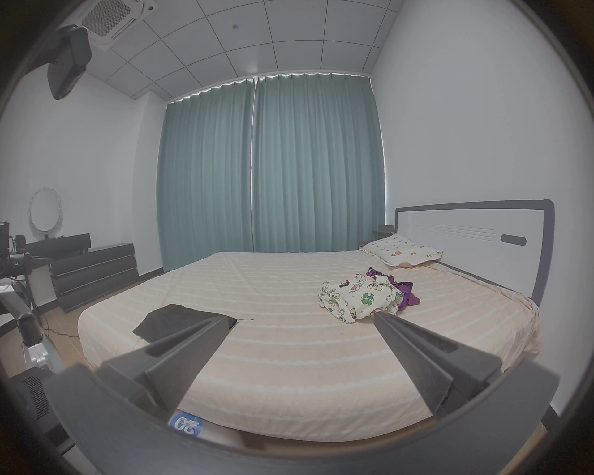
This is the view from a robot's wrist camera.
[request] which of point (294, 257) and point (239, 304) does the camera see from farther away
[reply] Point (294, 257) is further.
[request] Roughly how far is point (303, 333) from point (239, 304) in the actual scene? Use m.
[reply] Roughly 0.32 m in a straight line.
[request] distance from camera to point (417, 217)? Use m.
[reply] Point (417, 217) sits about 1.20 m away.
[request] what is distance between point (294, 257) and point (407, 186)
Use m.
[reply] Around 1.34 m, point to point.
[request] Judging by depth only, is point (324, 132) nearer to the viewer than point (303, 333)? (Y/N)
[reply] N
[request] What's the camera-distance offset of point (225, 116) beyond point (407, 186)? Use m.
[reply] 0.43 m more distance.
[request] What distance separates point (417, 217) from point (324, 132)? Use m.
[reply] That's roughly 1.47 m.
